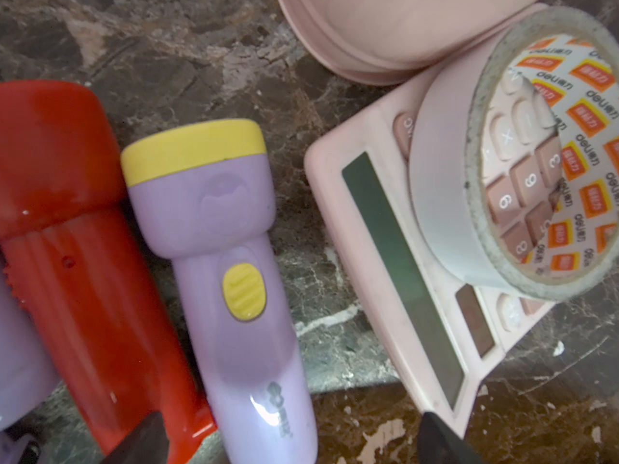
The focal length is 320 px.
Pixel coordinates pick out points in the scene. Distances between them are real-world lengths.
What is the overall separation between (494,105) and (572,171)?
4.8 centimetres

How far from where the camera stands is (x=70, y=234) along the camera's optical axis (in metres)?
0.088

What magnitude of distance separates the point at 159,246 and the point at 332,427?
0.390 ft

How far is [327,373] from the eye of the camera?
0.501 feet

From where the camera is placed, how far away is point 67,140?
0.084m

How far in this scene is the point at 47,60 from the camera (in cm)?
11.0

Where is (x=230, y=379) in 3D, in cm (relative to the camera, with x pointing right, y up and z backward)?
(-2.6, -4.5, -10.3)

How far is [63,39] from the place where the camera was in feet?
0.365

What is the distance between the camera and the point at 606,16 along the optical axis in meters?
0.173

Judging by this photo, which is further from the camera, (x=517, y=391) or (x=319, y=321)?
(x=517, y=391)

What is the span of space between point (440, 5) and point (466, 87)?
0.024m

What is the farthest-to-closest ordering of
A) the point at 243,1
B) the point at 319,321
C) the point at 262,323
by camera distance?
the point at 319,321
the point at 243,1
the point at 262,323

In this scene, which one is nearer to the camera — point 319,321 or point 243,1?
point 243,1

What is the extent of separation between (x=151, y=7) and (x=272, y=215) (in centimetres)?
8.6

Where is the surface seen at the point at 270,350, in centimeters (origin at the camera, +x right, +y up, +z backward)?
(-1.3, -3.6, -10.4)

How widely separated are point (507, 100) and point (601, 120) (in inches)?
1.39

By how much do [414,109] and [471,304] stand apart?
0.078 metres

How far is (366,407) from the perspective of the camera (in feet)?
0.525

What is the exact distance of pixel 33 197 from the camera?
81 mm

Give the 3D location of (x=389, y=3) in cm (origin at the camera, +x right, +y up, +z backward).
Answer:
(2.2, 5.9, -9.2)

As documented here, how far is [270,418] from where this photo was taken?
0.346 feet

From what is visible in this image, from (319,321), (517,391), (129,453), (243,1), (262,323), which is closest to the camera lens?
(129,453)

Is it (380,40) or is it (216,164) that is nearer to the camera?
(216,164)
